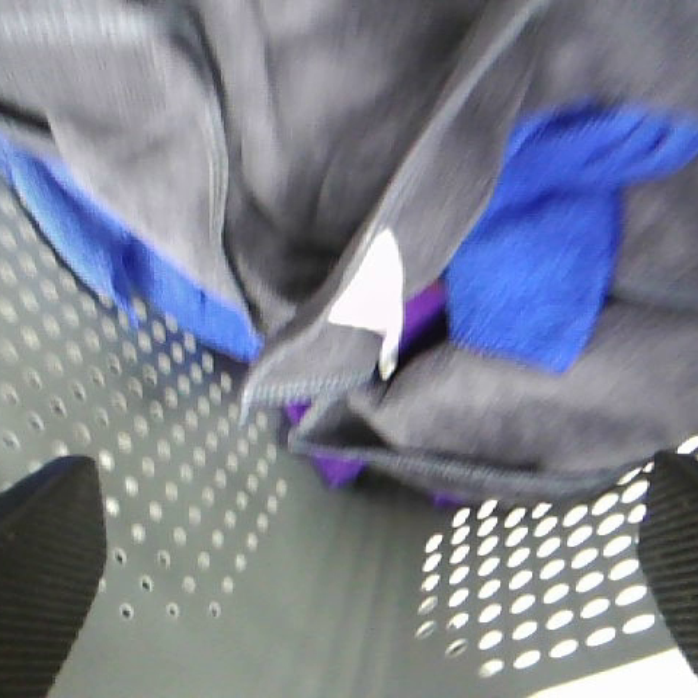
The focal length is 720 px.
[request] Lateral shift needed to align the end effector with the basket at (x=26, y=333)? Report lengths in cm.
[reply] Left by 9.7 cm
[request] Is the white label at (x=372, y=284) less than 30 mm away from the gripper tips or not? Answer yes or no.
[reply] No
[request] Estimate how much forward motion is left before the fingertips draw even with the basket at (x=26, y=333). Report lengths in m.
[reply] 0.091 m
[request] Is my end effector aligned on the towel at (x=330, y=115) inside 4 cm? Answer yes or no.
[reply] No
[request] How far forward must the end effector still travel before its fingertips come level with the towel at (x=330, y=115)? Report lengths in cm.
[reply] 10.1 cm
